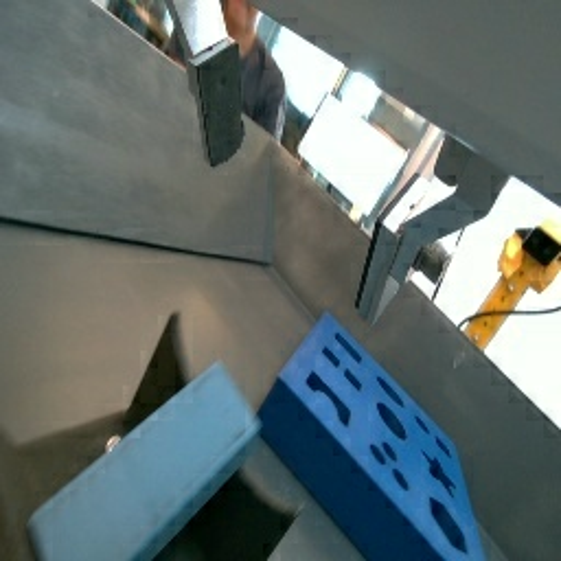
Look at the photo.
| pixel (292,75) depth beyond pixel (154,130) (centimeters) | 264.3 |
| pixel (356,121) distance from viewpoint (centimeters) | 273.2 |
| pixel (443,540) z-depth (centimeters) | 29.7 |
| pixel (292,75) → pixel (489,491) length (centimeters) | 307.0 |
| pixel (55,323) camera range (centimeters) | 26.4 |
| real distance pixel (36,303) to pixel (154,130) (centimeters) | 24.5 |
